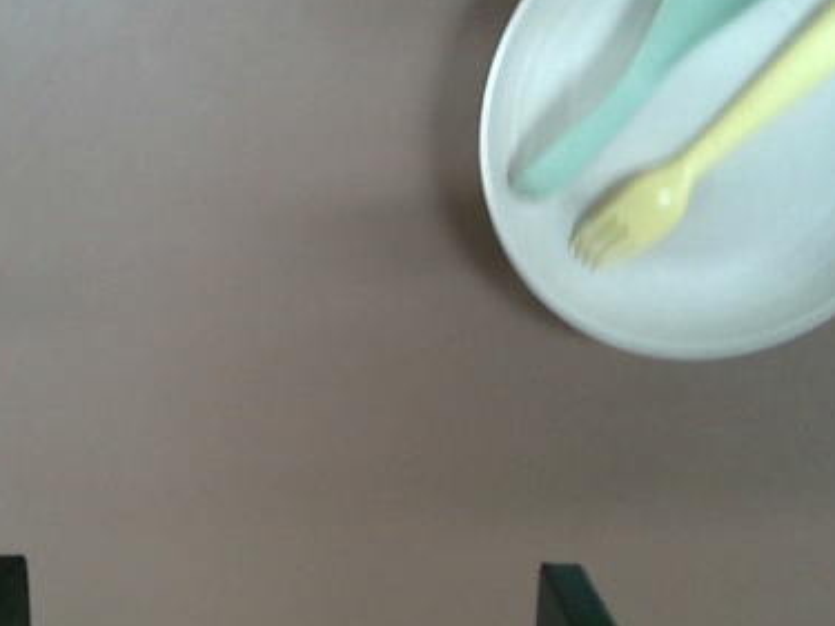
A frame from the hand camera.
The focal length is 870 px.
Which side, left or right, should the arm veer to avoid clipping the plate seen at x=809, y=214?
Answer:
left
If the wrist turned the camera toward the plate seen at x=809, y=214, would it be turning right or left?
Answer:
right
